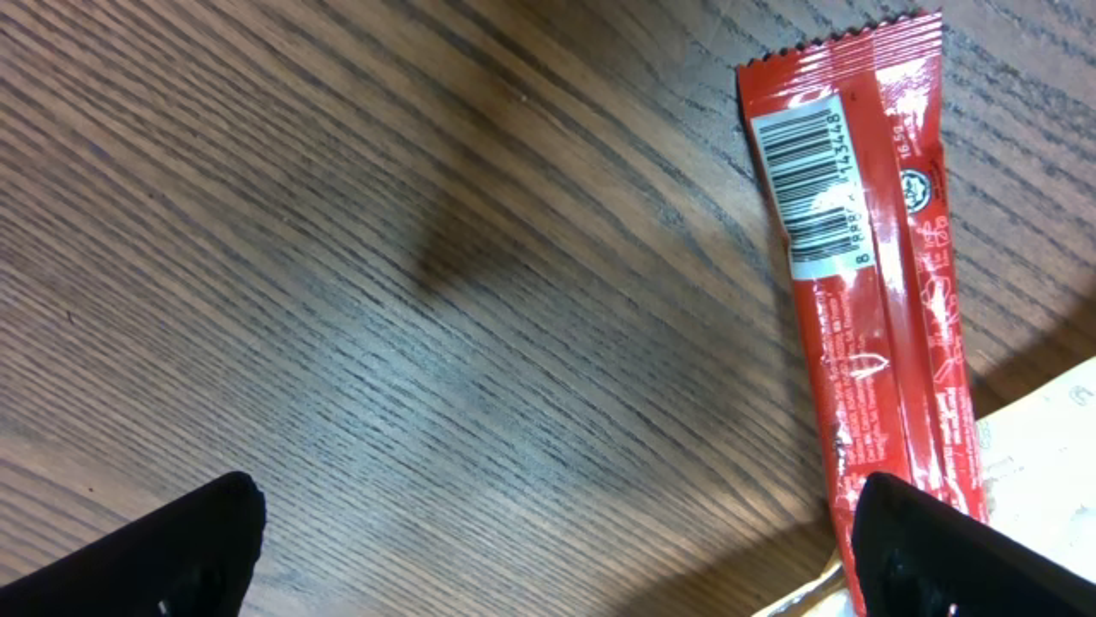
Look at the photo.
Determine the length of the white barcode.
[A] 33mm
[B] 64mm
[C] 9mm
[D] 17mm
A
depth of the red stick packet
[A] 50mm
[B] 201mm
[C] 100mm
C
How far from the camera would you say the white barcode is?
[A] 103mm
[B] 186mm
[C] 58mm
A
